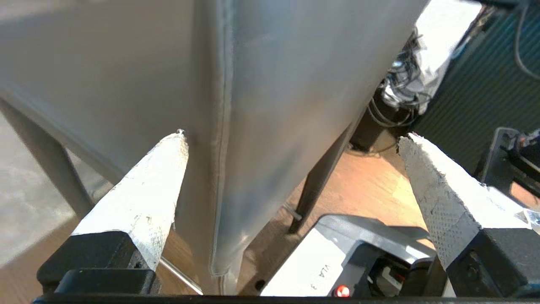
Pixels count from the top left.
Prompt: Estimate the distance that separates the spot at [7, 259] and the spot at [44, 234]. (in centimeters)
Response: 8.1 cm

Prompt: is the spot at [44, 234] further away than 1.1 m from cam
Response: No

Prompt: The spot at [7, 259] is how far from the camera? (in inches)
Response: 25.9 in

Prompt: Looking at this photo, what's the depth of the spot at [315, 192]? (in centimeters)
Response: 63.1 cm

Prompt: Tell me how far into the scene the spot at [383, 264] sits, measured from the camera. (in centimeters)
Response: 59.9 cm

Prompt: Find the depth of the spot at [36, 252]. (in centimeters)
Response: 68.0 cm

